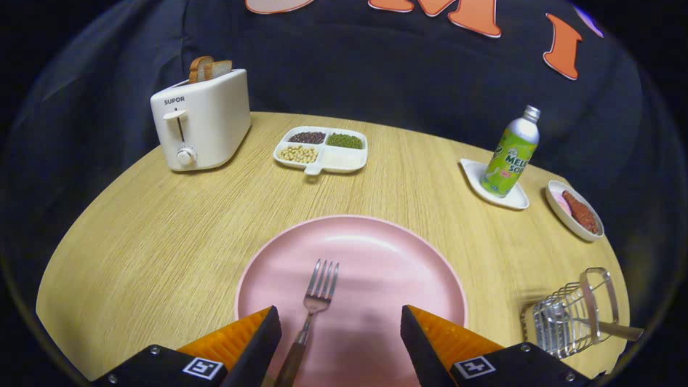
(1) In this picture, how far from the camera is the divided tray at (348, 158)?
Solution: 0.386 m
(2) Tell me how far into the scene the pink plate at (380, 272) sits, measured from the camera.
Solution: 0.222 m
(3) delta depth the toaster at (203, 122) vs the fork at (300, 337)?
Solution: 0.122 m
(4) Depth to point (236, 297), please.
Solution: 0.161 m
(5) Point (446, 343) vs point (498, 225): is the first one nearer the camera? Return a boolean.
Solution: true
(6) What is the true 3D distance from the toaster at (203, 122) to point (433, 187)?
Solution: 0.363 m
